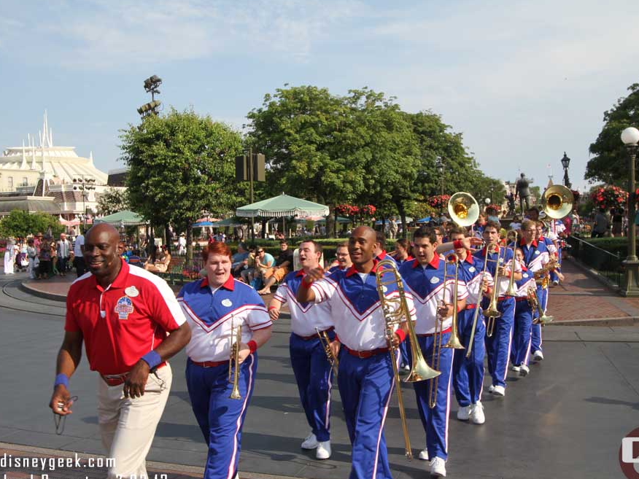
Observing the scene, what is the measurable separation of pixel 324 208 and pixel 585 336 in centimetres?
1040

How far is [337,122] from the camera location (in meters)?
30.8

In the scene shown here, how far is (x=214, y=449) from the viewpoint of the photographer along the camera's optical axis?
168 inches

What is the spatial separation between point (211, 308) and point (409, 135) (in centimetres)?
3624

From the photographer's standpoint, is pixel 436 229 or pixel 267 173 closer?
pixel 436 229

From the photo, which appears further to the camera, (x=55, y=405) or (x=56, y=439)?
(x=56, y=439)

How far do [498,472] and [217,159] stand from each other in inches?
918

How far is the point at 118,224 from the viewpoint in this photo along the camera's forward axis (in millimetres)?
34846

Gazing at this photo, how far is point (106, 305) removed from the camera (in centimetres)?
378

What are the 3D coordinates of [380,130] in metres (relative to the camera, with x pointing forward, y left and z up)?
(32.56, -2.88, 5.15)

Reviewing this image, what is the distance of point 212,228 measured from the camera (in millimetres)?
55008

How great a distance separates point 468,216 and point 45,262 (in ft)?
66.2

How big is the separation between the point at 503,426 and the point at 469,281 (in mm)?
1392

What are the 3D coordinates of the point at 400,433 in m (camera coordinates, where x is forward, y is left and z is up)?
(6.31, -0.75, -1.78)

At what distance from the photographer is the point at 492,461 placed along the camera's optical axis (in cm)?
544

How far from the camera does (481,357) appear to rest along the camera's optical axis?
6590mm

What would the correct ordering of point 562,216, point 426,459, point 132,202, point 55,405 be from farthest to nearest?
1. point 132,202
2. point 562,216
3. point 426,459
4. point 55,405

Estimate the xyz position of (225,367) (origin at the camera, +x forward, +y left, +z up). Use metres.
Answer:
(4.57, 0.63, -0.85)

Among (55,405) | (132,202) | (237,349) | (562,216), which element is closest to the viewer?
(55,405)

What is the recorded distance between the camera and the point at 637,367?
28.7 feet

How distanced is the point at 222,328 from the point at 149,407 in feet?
2.96

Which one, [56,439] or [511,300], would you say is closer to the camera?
[56,439]

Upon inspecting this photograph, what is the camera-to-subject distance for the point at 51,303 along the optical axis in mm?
18173
